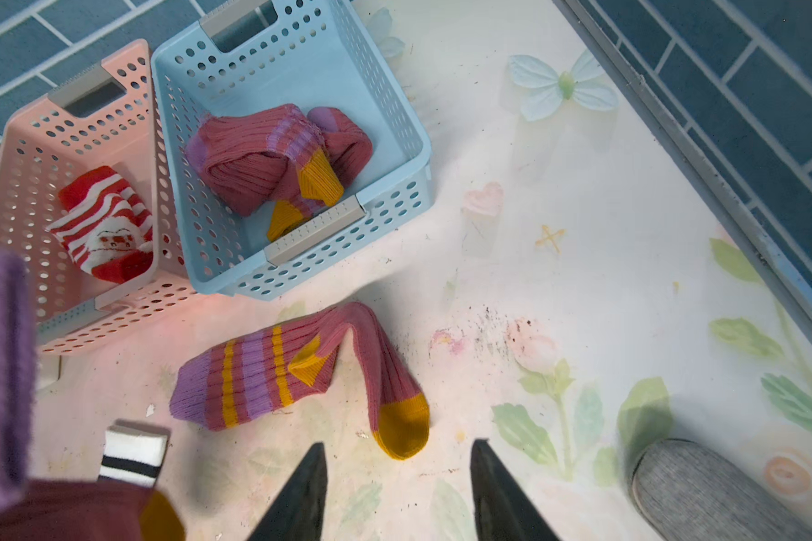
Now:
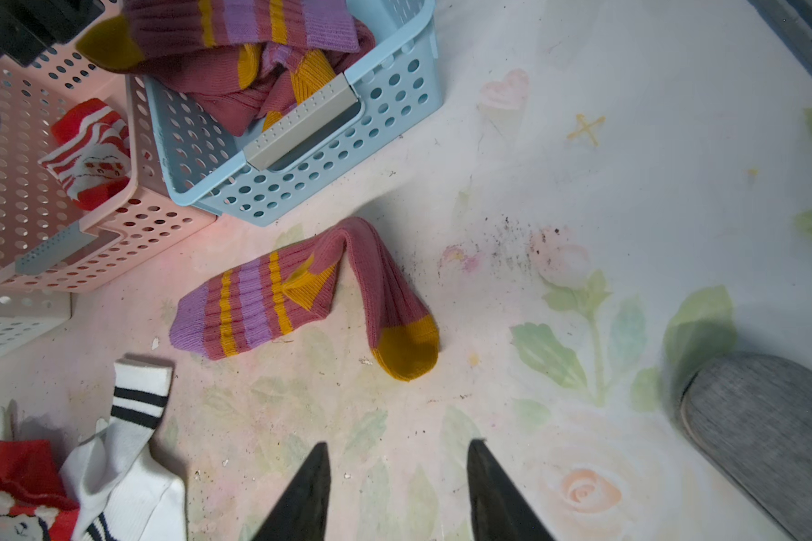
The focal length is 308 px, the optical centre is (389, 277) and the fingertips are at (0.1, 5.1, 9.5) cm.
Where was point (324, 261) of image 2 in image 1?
[329, 343]
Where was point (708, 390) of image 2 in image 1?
[651, 472]
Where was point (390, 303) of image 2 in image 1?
[386, 381]
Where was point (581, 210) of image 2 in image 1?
[547, 306]
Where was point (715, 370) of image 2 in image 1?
[655, 455]
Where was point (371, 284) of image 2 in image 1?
[370, 365]
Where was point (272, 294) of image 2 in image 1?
[274, 367]
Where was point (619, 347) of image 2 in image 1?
[582, 428]
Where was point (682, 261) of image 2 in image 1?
[628, 355]
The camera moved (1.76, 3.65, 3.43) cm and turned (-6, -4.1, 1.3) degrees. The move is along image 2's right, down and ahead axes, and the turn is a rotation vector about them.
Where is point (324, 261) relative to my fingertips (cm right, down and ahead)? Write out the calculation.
Match in image 1: (329, 343)
Lens distortion: small, but non-square pixels can throw off triangulation
Estimated depth ≈ 21.9 cm
Right of the camera = (x − centre x) × depth / focal length = (324 − 389) × 21.9 / 308 = -4.6 cm
Down from the camera = (y − centre y) × depth / focal length = (261 − 277) × 21.9 / 308 = -1.1 cm
Offset = (right, down, depth) − fingertips = (-4.6, -1.1, 21.9) − (0.1, 5.1, 9.5) = (-4.7, -6.2, 12.4) cm
Between the fingers? no
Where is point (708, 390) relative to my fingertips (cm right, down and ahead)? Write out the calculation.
Match in image 1: (651, 472)
Lens distortion: small, but non-square pixels can throw off triangulation
Estimated depth ≈ 15.7 cm
Right of the camera ≈ 16.4 cm
Down from the camera ≈ 5.4 cm
Offset = (right, down, depth) − fingertips = (16.4, 5.4, 15.7) − (0.1, 5.1, 9.5) = (16.3, 0.3, 6.2) cm
Between the fingers? no
